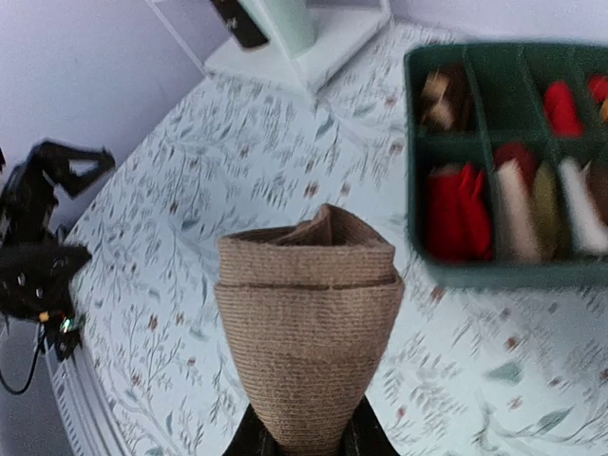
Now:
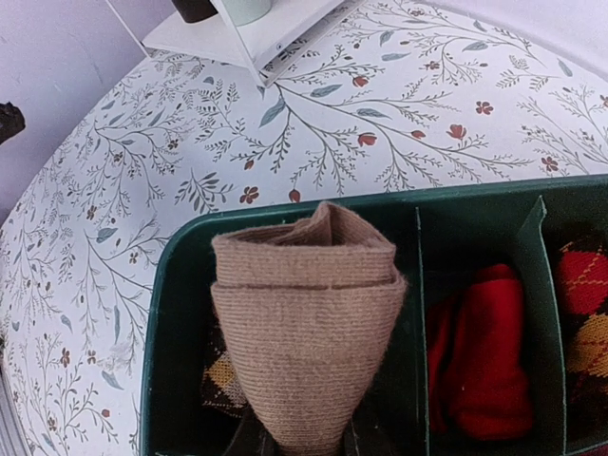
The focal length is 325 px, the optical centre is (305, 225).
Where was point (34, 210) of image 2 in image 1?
[112, 208]
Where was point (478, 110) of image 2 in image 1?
hidden
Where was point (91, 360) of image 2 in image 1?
[179, 322]
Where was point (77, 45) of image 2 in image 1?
[143, 66]
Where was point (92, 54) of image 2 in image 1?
[157, 75]
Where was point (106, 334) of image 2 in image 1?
[194, 300]
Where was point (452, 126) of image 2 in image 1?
hidden
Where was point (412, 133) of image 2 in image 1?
hidden
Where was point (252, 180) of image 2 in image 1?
[312, 181]
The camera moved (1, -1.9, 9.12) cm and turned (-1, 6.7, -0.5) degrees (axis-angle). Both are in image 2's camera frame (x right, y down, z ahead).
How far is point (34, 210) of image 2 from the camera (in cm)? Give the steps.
Match in image 1: (112, 208)
Lens distortion: too large to triangulate
Estimated depth ≈ 36.9 cm
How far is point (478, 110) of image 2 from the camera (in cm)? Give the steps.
Match in image 1: hidden, so can't triangulate
Estimated depth ≈ 23.7 cm
